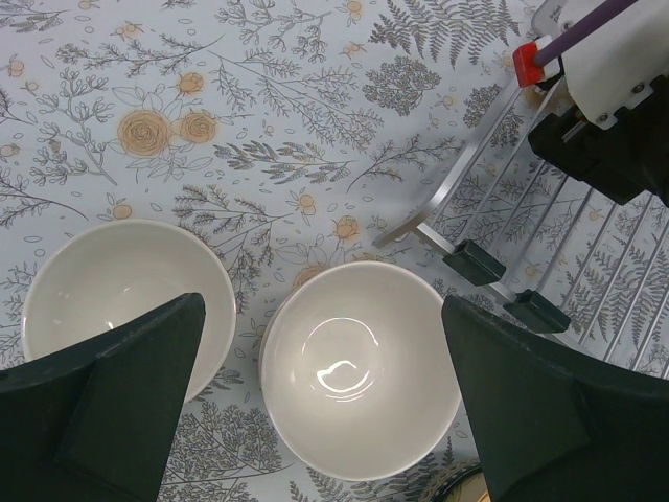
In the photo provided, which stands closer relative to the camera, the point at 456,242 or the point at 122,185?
the point at 122,185

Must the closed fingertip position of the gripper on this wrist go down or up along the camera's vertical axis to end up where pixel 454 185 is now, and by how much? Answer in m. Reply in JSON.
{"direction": "up", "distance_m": 0.060}

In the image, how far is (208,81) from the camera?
334 millimetres

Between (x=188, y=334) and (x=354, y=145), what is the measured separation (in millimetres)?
251

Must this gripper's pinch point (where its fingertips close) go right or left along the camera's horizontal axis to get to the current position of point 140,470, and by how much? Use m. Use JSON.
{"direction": "left", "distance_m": 0.045}

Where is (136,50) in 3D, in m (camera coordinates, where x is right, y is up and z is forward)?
(-0.154, 0.165, 0.329)

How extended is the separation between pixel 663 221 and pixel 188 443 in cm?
45.8

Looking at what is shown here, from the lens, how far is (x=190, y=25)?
341 millimetres

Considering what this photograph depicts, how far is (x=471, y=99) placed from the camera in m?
0.374

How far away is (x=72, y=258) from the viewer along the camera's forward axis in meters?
0.239

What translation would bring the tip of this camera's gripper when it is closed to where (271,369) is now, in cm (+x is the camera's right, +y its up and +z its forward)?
(-2.7, -4.2, 6.4)

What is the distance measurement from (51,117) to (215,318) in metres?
0.203

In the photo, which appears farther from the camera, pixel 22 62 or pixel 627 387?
pixel 22 62

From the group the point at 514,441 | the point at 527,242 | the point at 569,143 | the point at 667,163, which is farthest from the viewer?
the point at 527,242

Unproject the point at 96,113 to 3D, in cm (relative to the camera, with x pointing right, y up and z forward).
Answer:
(-17.8, 10.9, 31.4)

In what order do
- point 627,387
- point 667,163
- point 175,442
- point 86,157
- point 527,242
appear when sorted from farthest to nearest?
point 527,242, point 86,157, point 175,442, point 667,163, point 627,387

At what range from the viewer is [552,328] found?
0.255 m

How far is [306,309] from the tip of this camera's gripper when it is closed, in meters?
0.101

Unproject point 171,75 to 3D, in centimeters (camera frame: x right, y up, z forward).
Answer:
(-12.5, 14.5, 33.0)

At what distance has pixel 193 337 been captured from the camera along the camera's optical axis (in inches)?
5.51

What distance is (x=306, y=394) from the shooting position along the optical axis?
0.264 m

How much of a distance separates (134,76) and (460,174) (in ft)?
0.866

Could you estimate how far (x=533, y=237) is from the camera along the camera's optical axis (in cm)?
35.8

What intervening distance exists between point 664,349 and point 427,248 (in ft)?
0.772

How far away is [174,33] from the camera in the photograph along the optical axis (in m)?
0.337

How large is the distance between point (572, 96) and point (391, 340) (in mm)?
175

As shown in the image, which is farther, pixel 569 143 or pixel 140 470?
pixel 569 143
